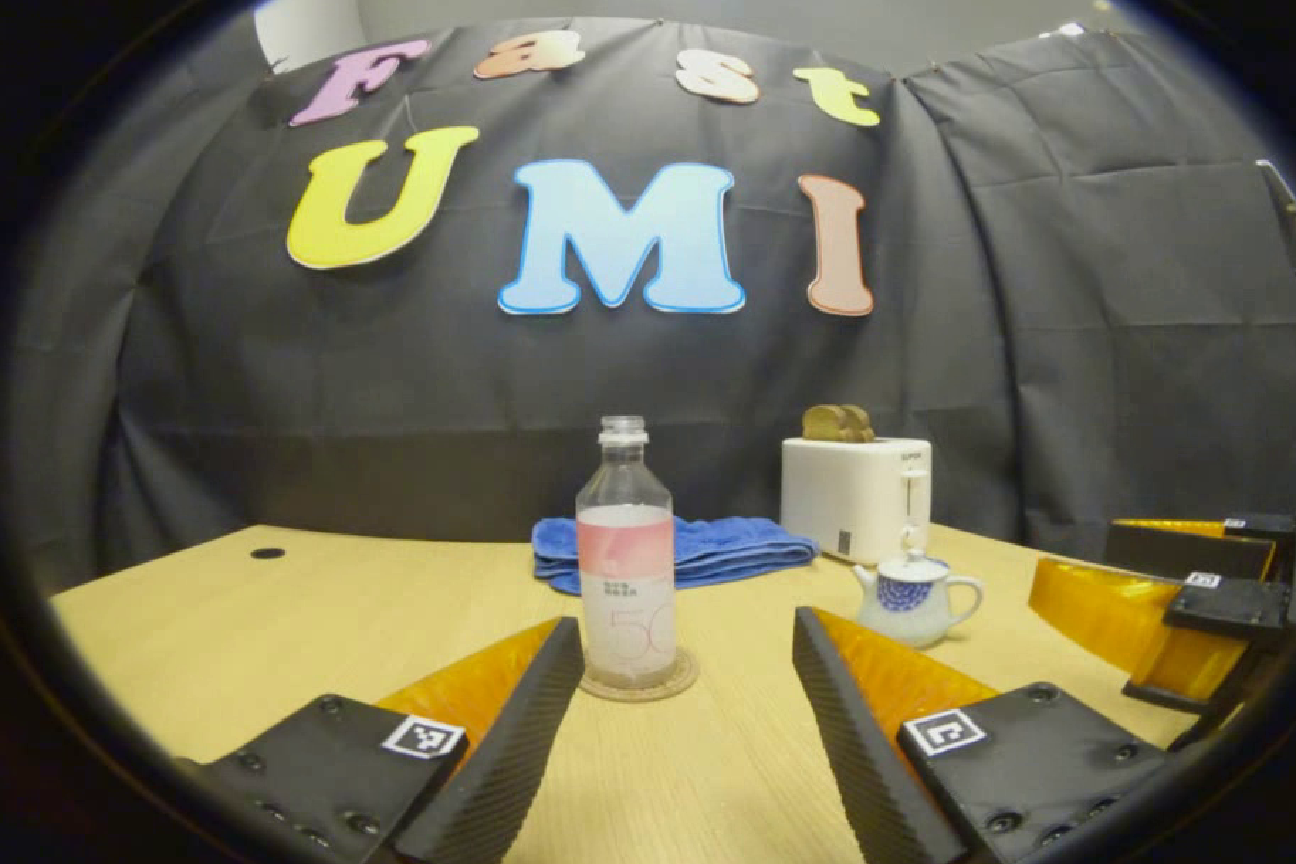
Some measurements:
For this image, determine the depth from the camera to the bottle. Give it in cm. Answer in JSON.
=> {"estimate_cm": 24.0}
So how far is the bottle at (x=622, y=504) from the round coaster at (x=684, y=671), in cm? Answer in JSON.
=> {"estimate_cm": 15.2}
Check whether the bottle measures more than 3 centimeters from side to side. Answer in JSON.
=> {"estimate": true}
